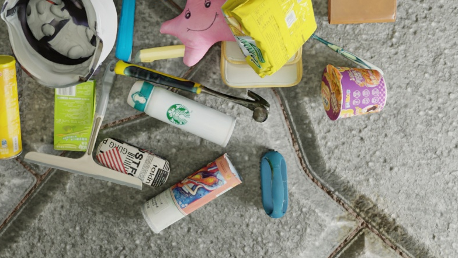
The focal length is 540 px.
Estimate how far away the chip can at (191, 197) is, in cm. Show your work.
Edges: (145, 220), (234, 167)
True size across the view ≈ 21.9 cm
Size in pixels = √((234 - 145)² + (220 - 167)²) = 104 px
Distance from the camera = focal length × true size / size in pixels = 540 × 21.9 / 104 = 113.7 cm
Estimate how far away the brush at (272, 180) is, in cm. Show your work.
Edges: (272, 150), (276, 218)
True size across the view ≈ 14.2 cm
Size in pixels = √((276 - 272)² + (218 - 150)²) = 68 px
Distance from the camera = focal length × true size / size in pixels = 540 × 14.2 / 68 = 112.8 cm
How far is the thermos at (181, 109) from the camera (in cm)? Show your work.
Edges: (130, 90), (232, 133)
True size across the view ≈ 23.1 cm
Size in pixels = √((232 - 130)² + (133 - 90)²) = 111 px
Distance from the camera = focal length × true size / size in pixels = 540 × 23.1 / 111 = 112.4 cm
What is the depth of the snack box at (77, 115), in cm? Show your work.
Edges: (81, 82), (81, 151)
True size across the view ≈ 14.9 cm
Size in pixels = 151 - 82 = 69 px
Distance from the camera = focal length × true size / size in pixels = 540 × 14.9 / 69 = 116.6 cm
